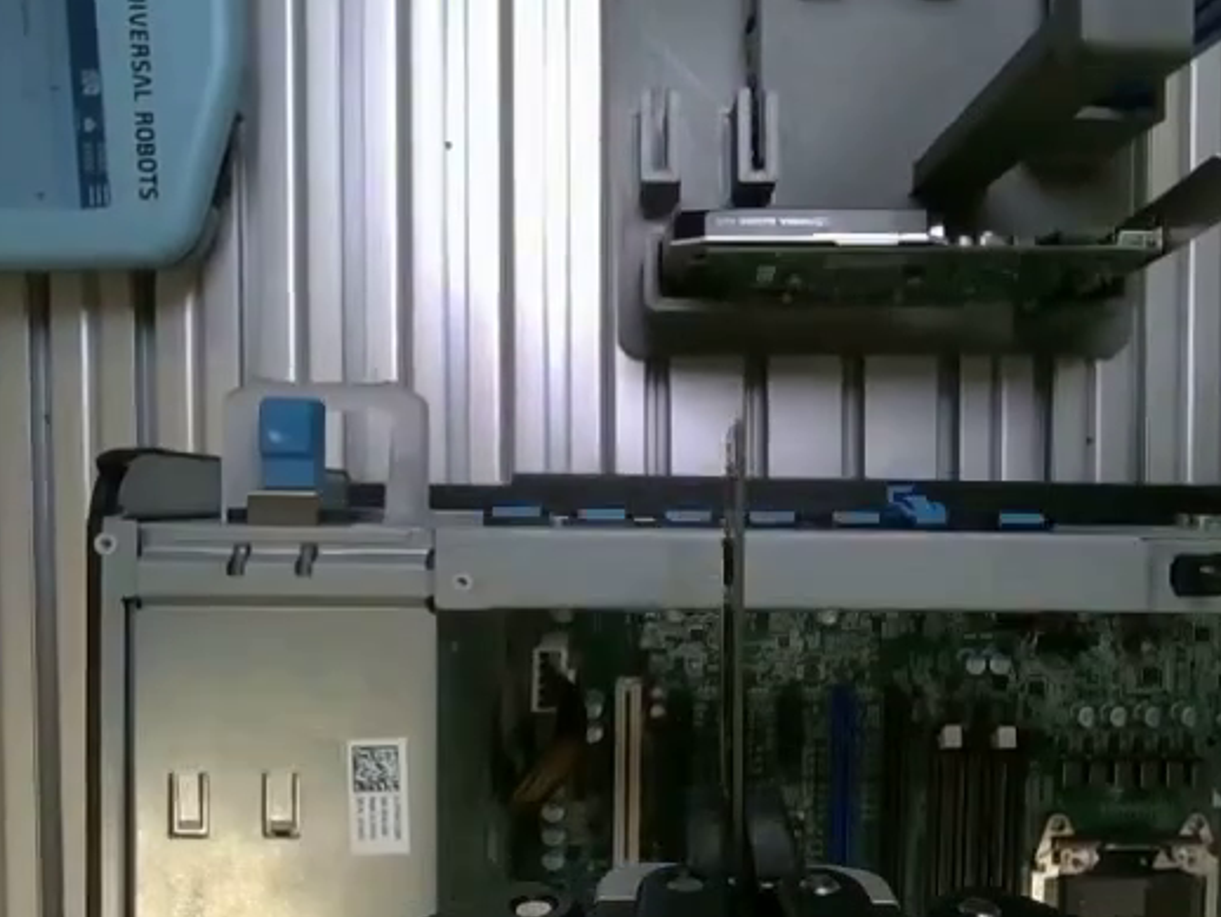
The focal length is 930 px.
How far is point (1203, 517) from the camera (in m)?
0.351
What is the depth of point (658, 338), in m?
0.360
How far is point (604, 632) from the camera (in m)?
0.353
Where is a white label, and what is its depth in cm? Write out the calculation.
Pixel: (375, 760)
Edge pixels: (376, 741), (380, 854)
Apparent span = √((380 − 376)² + (854 − 741)²) = 113 px
Actual span ≈ 2.5 cm
Distance = focal length × actual span ÷ apparent span = 930 × 2.5 ÷ 113 = 20.6 cm
